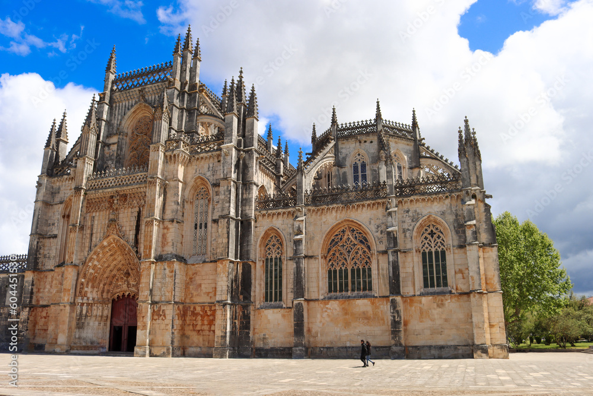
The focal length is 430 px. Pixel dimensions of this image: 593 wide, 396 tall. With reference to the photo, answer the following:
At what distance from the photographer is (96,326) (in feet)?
96.2

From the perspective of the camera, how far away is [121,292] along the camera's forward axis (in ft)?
98.5

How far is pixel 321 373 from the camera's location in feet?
48.5

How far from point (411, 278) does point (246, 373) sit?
1239cm

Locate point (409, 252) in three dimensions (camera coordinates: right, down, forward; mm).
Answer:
(6347, 3065, 24391)

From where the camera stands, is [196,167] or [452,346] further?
[196,167]

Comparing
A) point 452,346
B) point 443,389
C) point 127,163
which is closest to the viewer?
point 443,389

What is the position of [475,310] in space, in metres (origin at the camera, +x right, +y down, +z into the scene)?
(9.17, 5.76, 22.19)

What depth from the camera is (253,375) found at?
14.1 metres

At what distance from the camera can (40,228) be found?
3177cm

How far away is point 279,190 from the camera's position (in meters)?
33.4

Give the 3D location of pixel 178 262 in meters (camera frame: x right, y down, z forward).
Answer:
(-7.31, 4.02, 26.97)

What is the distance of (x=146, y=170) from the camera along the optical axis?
30000 millimetres

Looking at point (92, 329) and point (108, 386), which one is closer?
point (108, 386)

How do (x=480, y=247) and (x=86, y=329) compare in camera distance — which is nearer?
(x=480, y=247)

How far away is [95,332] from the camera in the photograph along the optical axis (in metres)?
29.2

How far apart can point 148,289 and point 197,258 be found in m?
3.45

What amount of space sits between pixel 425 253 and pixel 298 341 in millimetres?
8653

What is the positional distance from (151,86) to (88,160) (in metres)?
7.27

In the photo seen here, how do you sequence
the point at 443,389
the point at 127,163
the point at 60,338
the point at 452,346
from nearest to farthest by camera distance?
the point at 443,389 → the point at 452,346 → the point at 60,338 → the point at 127,163

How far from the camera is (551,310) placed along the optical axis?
34.8 meters

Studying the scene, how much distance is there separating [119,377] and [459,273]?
17480 millimetres

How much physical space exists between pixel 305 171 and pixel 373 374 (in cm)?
1684
